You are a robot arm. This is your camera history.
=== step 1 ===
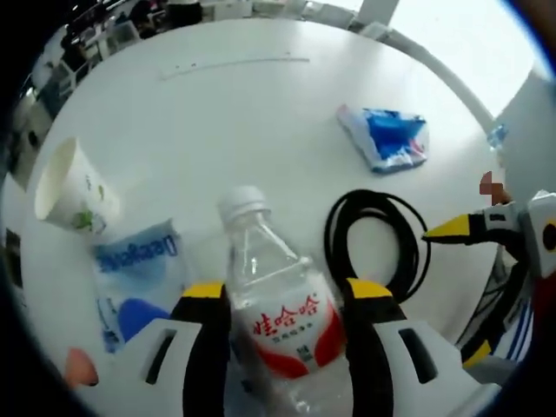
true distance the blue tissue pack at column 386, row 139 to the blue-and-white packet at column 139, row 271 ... 28.5 centimeters
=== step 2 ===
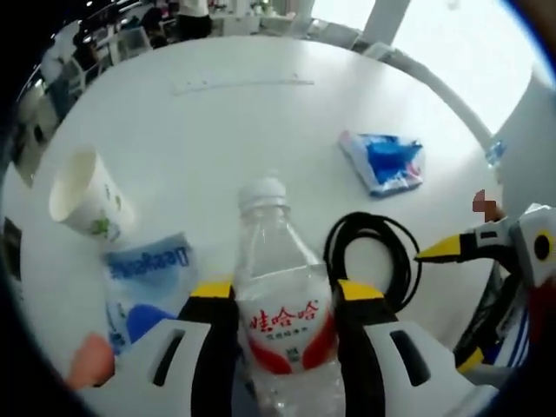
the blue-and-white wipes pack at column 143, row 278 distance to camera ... 10.9 centimeters
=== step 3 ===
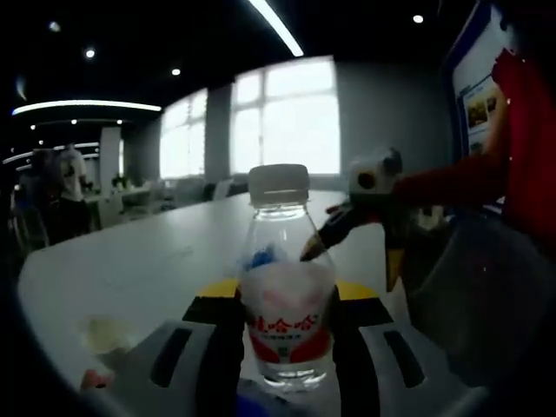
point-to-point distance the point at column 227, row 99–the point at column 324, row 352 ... 340.4 centimeters
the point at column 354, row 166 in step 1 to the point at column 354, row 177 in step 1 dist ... 1.6 centimeters
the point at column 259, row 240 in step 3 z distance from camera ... 8.7 centimeters
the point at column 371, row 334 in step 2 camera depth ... 5.4 centimeters
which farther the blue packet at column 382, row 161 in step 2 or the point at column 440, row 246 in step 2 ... the blue packet at column 382, row 161 in step 2
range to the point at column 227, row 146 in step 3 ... 286.7 centimeters
